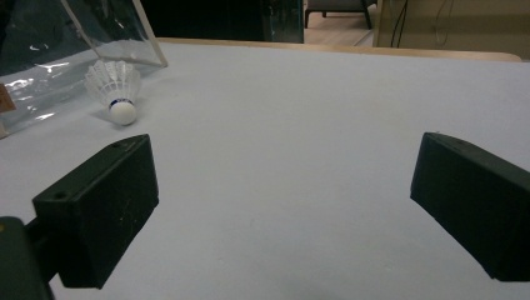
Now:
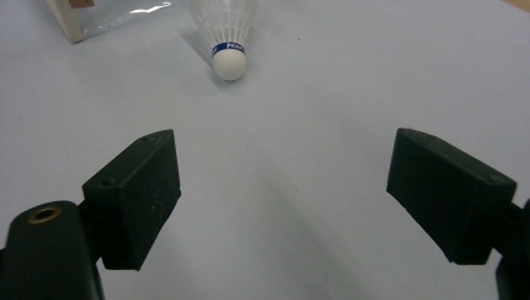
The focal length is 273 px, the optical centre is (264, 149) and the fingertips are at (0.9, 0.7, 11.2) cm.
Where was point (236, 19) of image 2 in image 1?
[122, 85]
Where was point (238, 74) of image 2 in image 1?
[131, 118]
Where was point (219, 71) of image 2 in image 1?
[115, 118]
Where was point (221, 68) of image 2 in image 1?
[116, 115]
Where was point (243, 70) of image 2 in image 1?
[134, 115]
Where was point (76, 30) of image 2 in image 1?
[1, 129]
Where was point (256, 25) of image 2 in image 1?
[144, 96]
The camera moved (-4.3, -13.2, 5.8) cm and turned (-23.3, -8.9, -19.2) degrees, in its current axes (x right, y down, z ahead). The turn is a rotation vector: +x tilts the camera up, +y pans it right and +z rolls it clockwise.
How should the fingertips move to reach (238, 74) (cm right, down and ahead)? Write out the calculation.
Same point in image 1: (131, 118)
Lens distortion: small
With the camera's turn undone = (131, 118) rotated by (23.3, 8.9, 19.2) degrees = (201, -42)
Parallax in y = -42 - 74 = -116 px
Pixels from centre = -42 - 149 = -191 px
Depth = (focal length * move down - pixels from centre * move ahead) / parallax = (273 * (-13.2) - (-191) * 5.8) / (-116) = (-3603.6 - (-1107.8)) / (-116) = -2495.8 / (-116) = 21.5 cm
Right of the camera = (x - centre x) * depth / focal length = (238 - 264) * 21.5 / 273 = -2.0 cm
Down from the camera = (y - centre y) * depth / focal length = (74 - 149) * 21.5 / 273 = -5.9 cm
Offset = (right, down, depth) - fingertips = (-2.0, -5.9, 21.5) - (0.9, 0.7, 11.2) = (-2.9, -6.6, 10.3) cm
Would closing now pinch that exact spot? no
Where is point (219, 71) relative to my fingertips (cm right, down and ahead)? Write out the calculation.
Same point in image 1: (115, 118)
Lens distortion: small
With the camera's turn undone = (115, 118) rotated by (23.3, 8.9, 19.2) degrees = (185, -47)
Parallax in y = -47 - 71 = -118 px
Pixels from centre = -47 - 149 = -196 px
Depth = (focal length * move down - pixels from centre * move ahead) / parallax = (273 * (-13.2) - (-196) * 5.8) / (-118) = (-3603.6 - (-1136.8)) / (-118) = -2466.8 / (-118) = 20.9 cm
Right of the camera = (x - centre x) * depth / focal length = (219 - 264) * 20.9 / 273 = -3.4 cm
Down from the camera = (y - centre y) * depth / focal length = (71 - 149) * 20.9 / 273 = -6.0 cm
Offset = (right, down, depth) - fingertips = (-3.4, -6.0, 20.9) - (0.9, 0.7, 11.2) = (-4.3, -6.7, 9.7) cm
Would closing now pinch that exact spot? no
